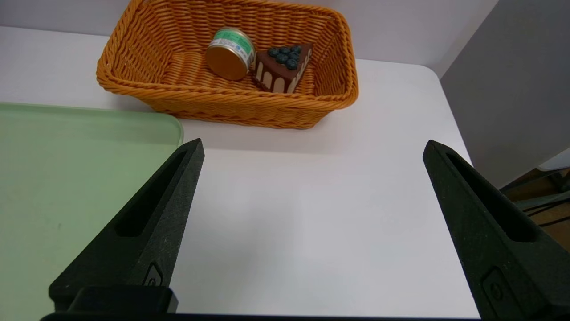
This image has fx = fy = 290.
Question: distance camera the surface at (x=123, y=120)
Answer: 381 mm

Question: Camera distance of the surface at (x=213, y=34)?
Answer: 436 mm

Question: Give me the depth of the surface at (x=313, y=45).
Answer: 445 mm

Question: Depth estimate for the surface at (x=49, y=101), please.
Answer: 386 mm

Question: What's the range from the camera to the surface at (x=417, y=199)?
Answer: 372 mm

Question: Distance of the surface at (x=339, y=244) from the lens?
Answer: 329 mm

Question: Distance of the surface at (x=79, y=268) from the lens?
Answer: 63 mm

